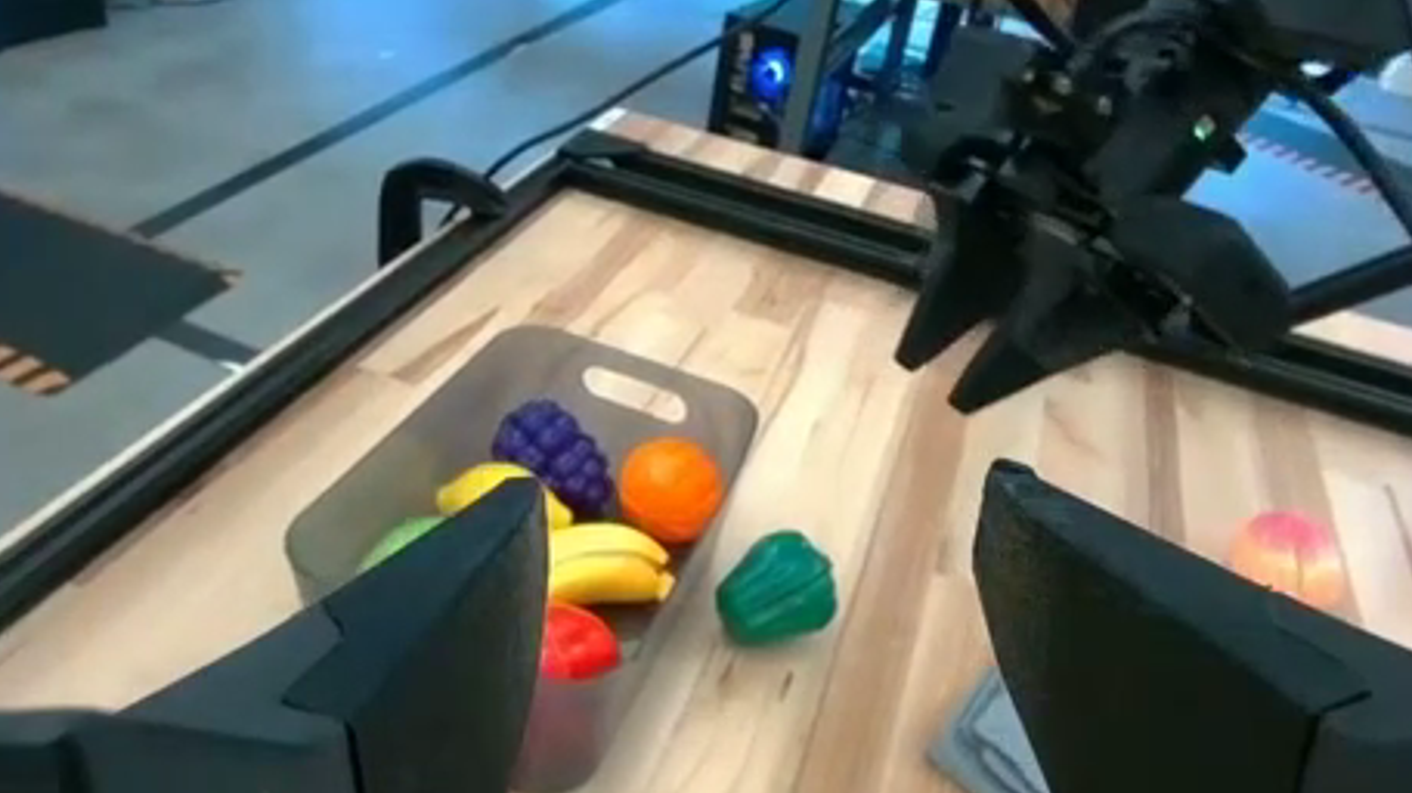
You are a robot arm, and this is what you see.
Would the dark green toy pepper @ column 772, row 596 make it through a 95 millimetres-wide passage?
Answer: Yes.
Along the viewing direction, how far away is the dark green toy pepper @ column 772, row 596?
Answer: 447 millimetres.
